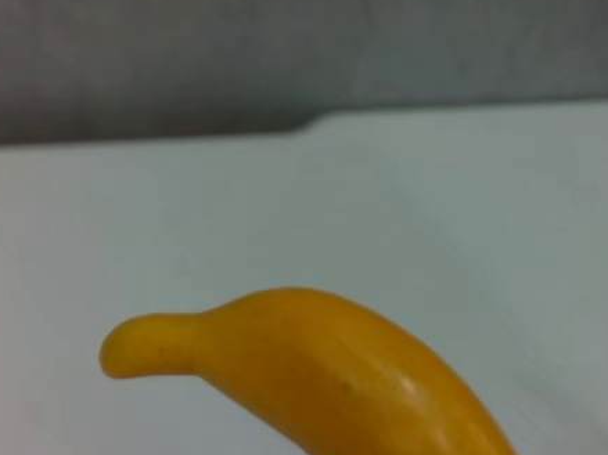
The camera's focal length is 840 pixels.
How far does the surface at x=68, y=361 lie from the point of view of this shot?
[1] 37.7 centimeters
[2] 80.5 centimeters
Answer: 1
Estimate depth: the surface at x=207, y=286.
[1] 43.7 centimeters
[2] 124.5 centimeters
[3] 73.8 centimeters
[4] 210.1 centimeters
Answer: 1
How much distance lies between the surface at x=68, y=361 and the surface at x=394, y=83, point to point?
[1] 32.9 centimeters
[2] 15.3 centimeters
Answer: 1
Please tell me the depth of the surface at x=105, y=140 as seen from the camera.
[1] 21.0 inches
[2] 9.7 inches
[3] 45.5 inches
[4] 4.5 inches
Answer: 1
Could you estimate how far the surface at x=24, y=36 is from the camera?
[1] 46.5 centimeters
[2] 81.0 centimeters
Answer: 1
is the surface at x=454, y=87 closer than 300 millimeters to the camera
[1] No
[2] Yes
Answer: 1
